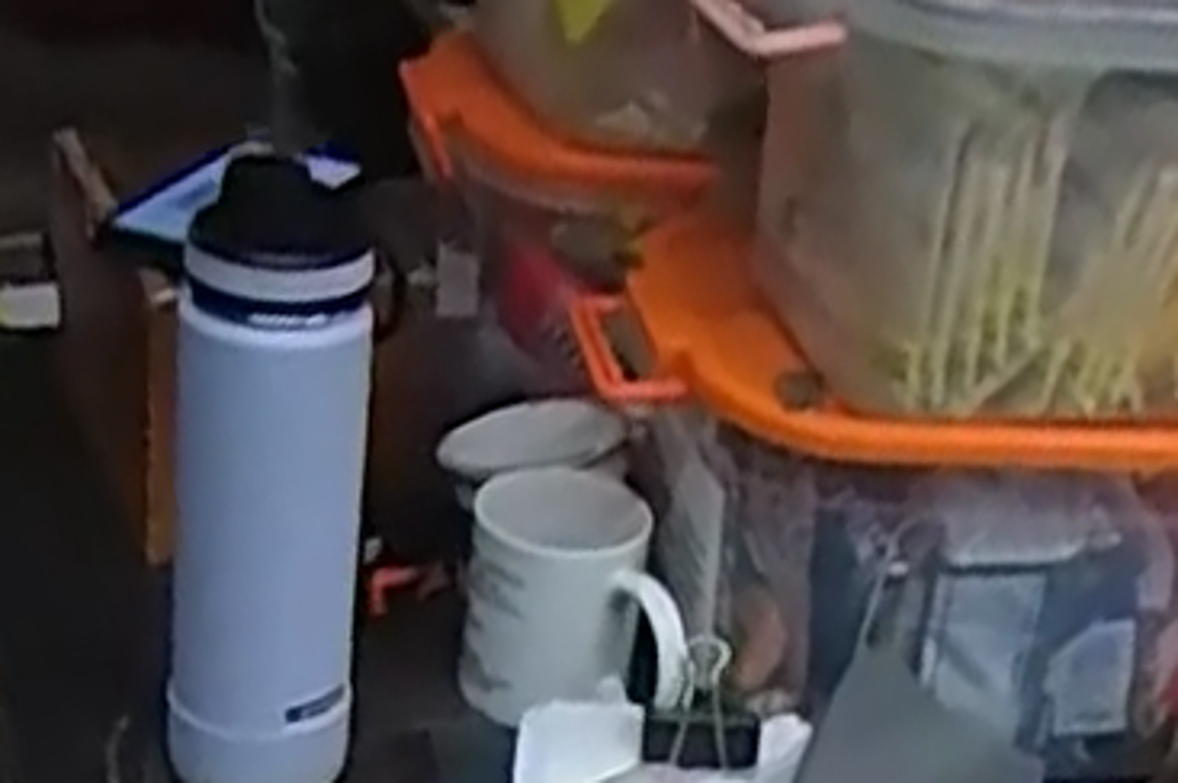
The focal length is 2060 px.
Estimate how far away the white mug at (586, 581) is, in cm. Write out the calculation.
Endpoints: (512, 471), (512, 728)
Physical size ≈ 11.5 cm
Size in pixels = 728 - 471 = 257 px
Distance = focal length · physical size / size in pixels = 2060 · 11.5 / 257 = 92.2 cm
